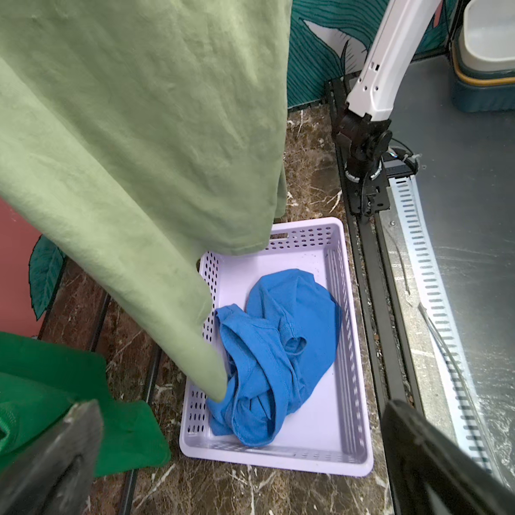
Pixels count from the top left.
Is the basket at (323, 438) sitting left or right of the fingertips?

right

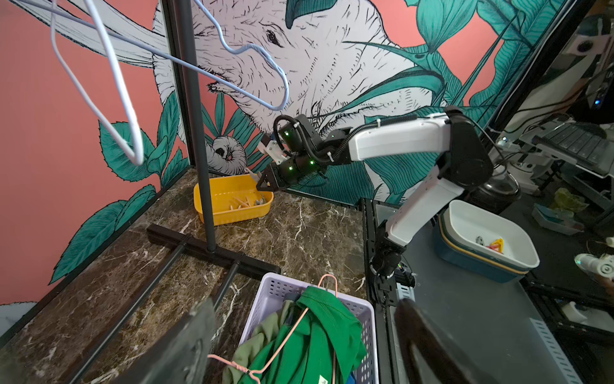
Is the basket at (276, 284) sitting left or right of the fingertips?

left

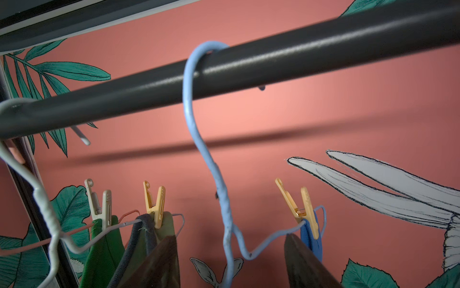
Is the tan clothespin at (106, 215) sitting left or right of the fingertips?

left

